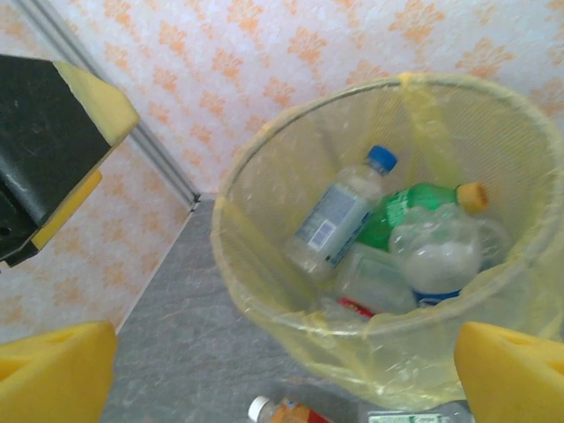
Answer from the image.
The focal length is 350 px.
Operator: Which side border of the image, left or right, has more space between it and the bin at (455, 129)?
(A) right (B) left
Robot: B
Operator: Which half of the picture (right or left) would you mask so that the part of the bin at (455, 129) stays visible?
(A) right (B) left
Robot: B
